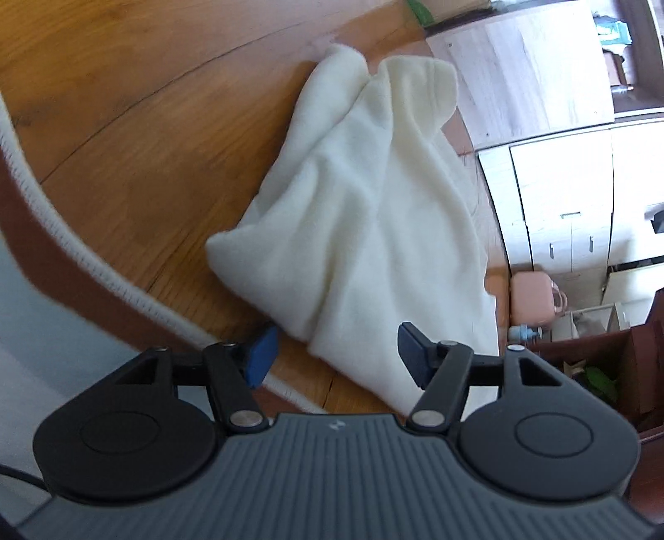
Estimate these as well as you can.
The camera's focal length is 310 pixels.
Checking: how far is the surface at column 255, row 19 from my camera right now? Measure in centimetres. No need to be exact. 15 centimetres
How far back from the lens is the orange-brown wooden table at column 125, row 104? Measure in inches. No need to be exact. 3 inches
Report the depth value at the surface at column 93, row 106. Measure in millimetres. 75 millimetres
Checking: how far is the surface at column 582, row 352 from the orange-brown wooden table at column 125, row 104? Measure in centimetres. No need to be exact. 146 centimetres
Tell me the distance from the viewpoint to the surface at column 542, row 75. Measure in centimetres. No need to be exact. 67 centimetres
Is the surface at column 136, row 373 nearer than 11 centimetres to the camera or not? yes
